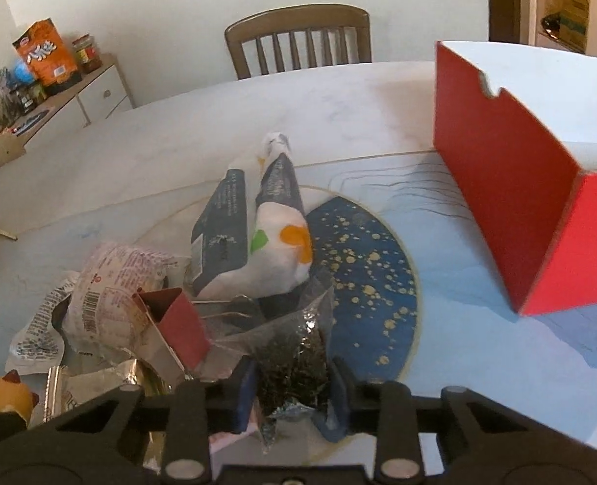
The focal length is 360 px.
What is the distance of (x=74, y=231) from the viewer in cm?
31.4

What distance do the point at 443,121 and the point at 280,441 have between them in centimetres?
28.4

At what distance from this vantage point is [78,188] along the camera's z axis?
1.308 ft

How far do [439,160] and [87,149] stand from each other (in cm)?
49.5

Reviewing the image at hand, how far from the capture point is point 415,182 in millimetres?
305

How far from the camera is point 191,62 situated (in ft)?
3.782

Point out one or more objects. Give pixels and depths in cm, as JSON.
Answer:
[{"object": "red cardboard box", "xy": [528, 200], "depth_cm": 17.3}]

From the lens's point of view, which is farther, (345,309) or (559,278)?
(345,309)

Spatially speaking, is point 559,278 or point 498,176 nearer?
point 559,278

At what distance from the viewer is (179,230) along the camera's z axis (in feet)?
0.923

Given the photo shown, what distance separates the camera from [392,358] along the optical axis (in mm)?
193

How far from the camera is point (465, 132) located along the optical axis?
0.250 meters

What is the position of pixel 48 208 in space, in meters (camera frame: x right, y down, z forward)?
(-0.312, -0.051, 0.380)

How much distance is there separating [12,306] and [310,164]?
321mm

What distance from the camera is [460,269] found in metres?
0.231

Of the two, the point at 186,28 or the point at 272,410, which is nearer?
the point at 272,410

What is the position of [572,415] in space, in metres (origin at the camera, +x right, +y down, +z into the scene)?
(0.149, 0.087, 0.138)

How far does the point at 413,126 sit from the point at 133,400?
0.381m
